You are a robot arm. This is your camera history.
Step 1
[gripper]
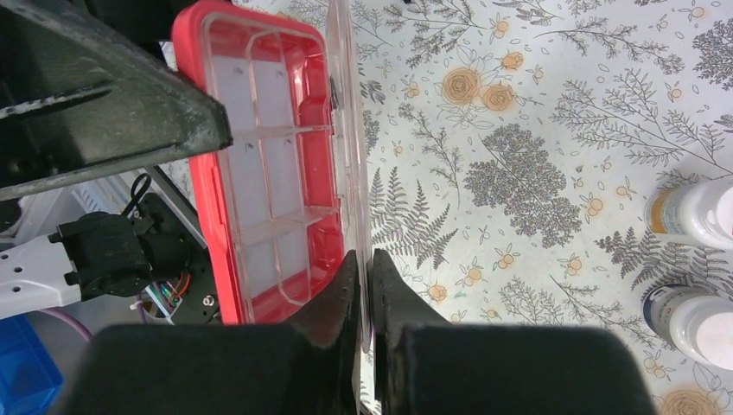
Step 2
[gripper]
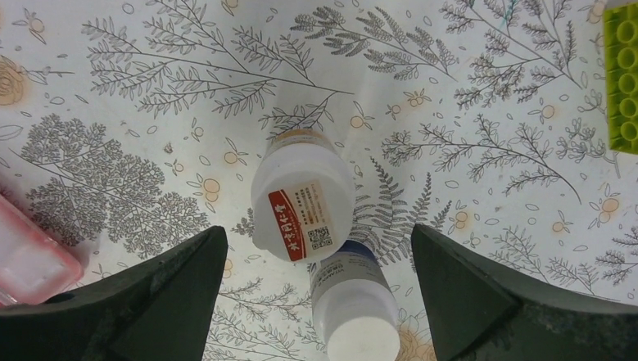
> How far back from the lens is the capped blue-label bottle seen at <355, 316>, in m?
0.178 metres
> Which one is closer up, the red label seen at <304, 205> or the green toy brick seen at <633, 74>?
the red label
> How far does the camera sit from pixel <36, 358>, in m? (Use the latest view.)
0.054 metres
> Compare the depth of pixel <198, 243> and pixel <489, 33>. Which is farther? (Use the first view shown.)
pixel <198, 243>
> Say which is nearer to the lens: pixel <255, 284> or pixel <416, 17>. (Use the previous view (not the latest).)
pixel <255, 284>
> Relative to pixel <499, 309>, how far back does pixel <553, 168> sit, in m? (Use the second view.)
0.181 metres
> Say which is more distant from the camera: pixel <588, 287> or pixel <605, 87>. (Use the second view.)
pixel <588, 287>
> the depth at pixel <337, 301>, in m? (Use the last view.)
0.190 metres
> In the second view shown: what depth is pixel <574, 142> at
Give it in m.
0.253 metres
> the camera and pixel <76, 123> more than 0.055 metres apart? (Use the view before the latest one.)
yes
